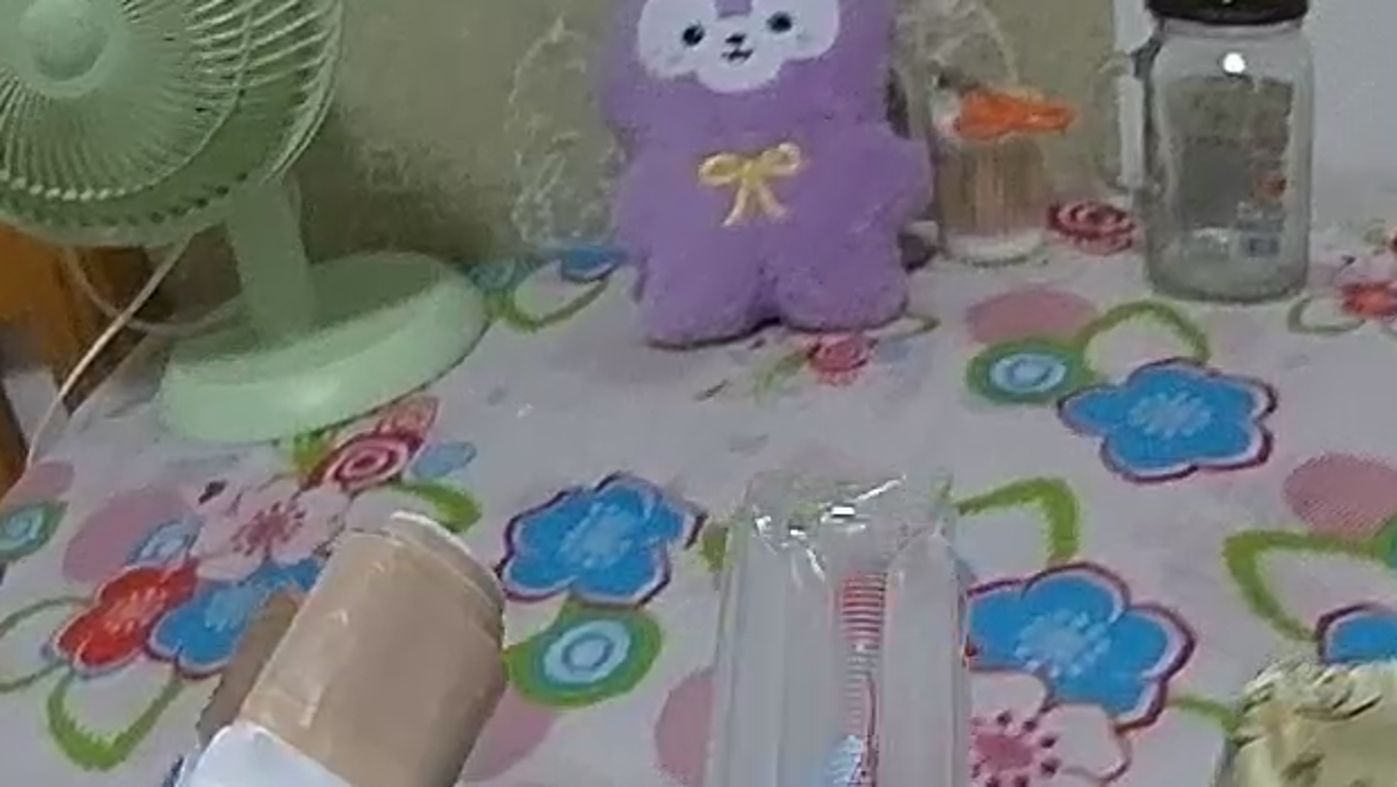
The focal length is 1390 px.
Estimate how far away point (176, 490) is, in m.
0.582
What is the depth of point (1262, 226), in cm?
57.2
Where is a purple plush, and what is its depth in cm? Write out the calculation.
Location: (769, 190)
Opposite edges: (614, 125), (885, 94)
Size in pixels = √((885 - 614)² + (125 - 94)²) = 273 px
True size ≈ 12.5 cm
Distance = focal length × true size / size in pixels = 1390 × 12.5 / 273 = 63.6 cm
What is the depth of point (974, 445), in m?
0.528
